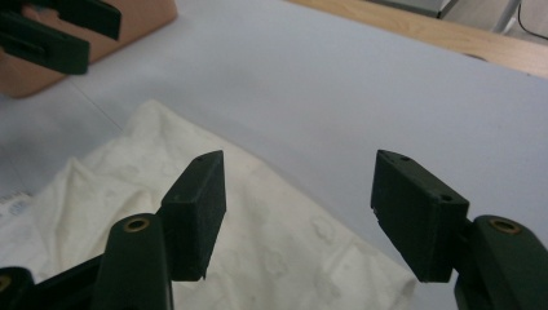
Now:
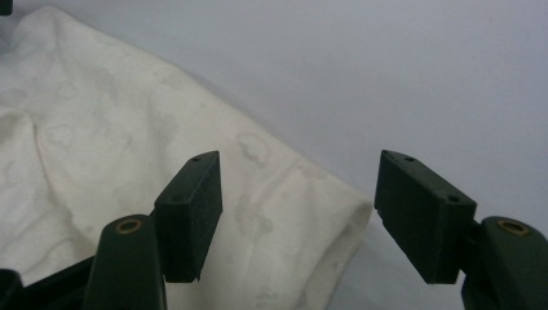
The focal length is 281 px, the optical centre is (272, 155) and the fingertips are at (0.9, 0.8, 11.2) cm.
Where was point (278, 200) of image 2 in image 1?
[342, 271]
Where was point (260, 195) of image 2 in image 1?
[330, 269]
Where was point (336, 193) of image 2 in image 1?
[387, 268]
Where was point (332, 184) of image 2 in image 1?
[383, 260]
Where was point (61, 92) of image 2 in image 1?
[165, 170]
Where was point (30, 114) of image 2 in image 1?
[149, 190]
